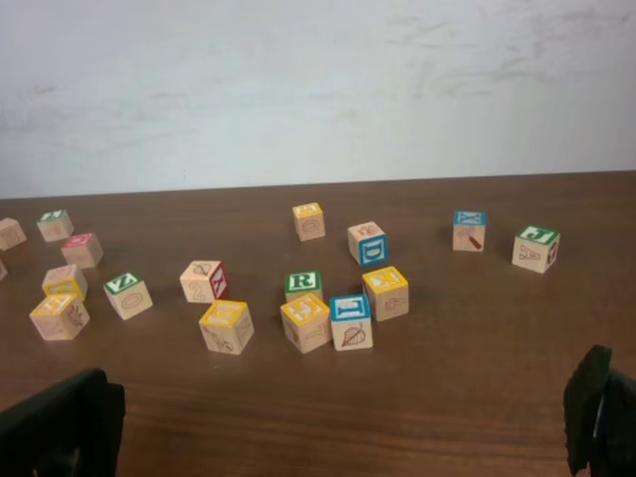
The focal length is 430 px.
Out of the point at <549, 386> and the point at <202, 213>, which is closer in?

point at <549, 386>

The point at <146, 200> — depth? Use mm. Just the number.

664

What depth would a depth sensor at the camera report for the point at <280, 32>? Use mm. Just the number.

540

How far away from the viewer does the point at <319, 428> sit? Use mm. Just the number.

282

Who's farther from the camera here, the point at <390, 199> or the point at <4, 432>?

point at <390, 199>

